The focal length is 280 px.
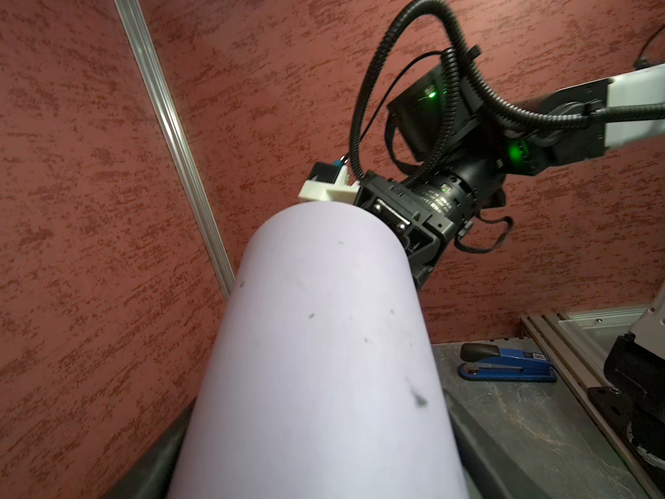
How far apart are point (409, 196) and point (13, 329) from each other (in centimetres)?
51.4

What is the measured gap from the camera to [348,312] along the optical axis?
0.248ft

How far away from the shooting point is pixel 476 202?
248mm

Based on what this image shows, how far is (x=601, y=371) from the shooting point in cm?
51.6

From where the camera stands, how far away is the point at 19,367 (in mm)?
349

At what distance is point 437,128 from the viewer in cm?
24.3

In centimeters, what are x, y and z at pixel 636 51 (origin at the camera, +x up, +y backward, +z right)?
(32.0, -50.5, 52.3)

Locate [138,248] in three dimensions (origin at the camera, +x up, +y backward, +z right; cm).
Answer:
(0.2, -54.9, -39.3)

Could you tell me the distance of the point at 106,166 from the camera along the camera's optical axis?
0.51 metres

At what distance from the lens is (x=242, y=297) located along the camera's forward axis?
0.09 m

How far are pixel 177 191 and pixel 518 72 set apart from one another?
76.8 cm

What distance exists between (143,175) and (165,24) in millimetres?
333

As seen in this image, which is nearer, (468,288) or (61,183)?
(61,183)

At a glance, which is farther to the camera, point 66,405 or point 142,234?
point 142,234

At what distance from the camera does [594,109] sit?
0.23m

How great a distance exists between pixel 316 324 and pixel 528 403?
58.9 centimetres

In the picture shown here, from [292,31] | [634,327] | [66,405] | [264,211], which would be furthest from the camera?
[264,211]

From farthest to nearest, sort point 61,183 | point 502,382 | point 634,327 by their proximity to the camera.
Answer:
point 502,382 > point 61,183 > point 634,327

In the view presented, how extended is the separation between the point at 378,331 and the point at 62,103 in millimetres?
647

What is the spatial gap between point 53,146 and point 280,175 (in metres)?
0.41

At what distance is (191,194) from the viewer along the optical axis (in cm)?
71.3

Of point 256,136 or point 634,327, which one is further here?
point 256,136

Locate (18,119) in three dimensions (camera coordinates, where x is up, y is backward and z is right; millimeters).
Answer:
(177, -386, -458)
